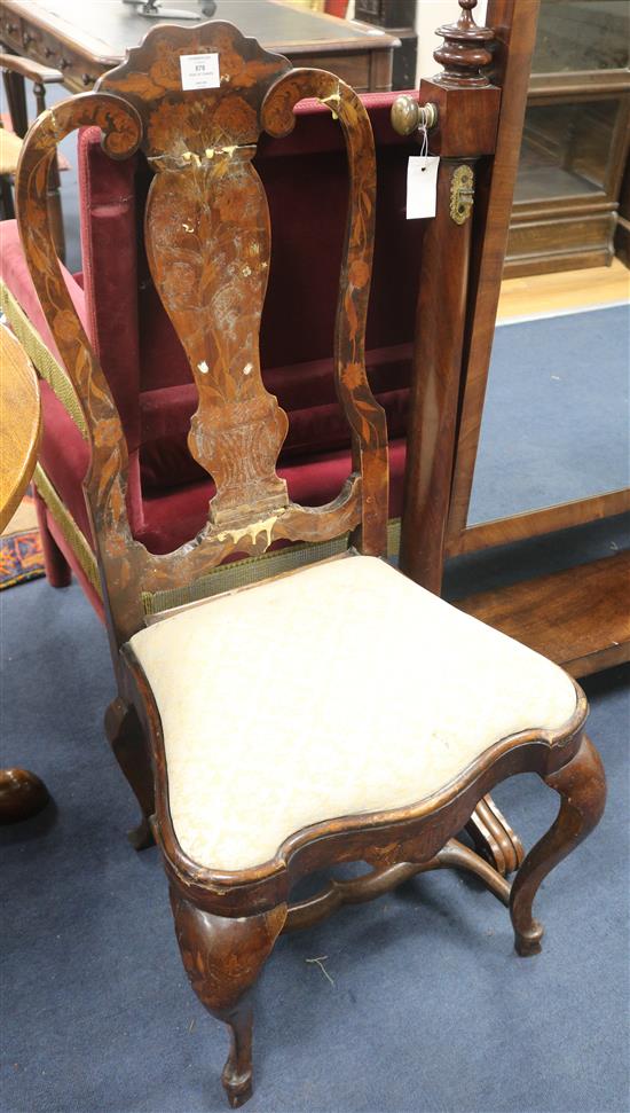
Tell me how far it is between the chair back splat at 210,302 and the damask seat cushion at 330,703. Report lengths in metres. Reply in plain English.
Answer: Measured in 3D, the distance from the chair back splat at 210,302 to the damask seat cushion at 330,703 is 0.5 metres.
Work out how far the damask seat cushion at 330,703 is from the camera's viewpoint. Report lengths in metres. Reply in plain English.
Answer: The z-distance from the camera to the damask seat cushion at 330,703 is 1.8 metres.
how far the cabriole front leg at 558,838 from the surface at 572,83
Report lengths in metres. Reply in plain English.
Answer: In the real scene, the cabriole front leg at 558,838 and the surface at 572,83 are separated by 1.0 metres, point to point.
